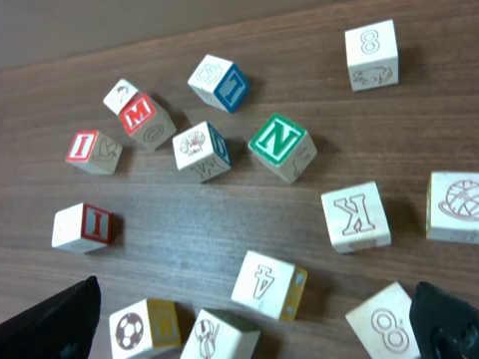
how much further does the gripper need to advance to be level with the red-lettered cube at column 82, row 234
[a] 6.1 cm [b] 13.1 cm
b
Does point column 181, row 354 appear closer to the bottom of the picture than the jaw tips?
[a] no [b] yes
b
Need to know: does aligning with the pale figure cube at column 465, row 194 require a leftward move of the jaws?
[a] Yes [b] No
b
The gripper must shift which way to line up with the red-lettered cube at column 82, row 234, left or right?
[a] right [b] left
b
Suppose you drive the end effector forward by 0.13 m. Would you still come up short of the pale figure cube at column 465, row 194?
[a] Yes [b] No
b
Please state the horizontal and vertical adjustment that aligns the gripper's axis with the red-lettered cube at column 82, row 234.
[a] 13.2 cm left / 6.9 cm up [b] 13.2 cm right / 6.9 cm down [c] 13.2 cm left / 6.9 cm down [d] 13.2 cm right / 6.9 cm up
c
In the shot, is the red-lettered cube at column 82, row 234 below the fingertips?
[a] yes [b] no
b
